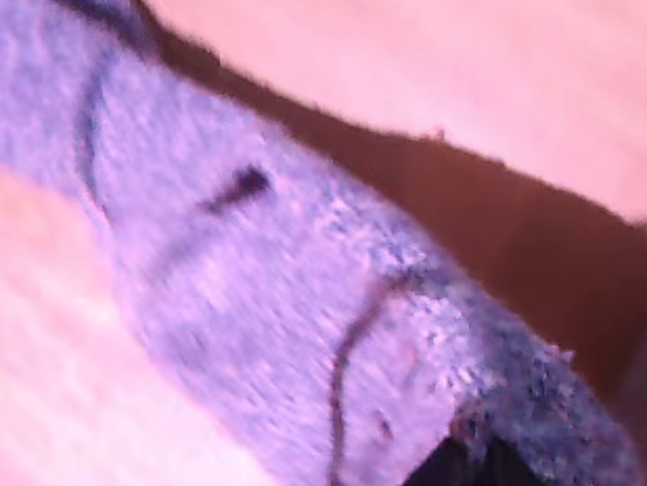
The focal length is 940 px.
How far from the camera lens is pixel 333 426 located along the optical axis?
220 mm

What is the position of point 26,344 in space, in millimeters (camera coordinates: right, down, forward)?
(-81, 28, 274)

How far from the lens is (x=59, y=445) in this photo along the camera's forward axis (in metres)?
0.271

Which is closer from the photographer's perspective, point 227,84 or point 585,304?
point 585,304

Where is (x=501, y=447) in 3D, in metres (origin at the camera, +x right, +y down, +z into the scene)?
(0.023, 0.027, 0.123)

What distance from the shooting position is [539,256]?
9.39 inches

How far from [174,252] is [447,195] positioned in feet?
0.228

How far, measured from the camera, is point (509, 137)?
242 millimetres

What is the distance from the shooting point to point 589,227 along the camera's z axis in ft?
0.772

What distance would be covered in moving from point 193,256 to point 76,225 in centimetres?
5.5

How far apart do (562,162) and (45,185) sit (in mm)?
133

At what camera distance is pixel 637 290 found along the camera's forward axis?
0.232 m

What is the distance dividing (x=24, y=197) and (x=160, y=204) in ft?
0.199

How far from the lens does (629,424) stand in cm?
19.9

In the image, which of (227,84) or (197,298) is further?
(227,84)

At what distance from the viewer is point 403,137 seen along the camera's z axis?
0.249 meters

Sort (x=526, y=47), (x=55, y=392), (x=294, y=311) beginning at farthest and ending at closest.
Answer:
(x=55, y=392), (x=526, y=47), (x=294, y=311)
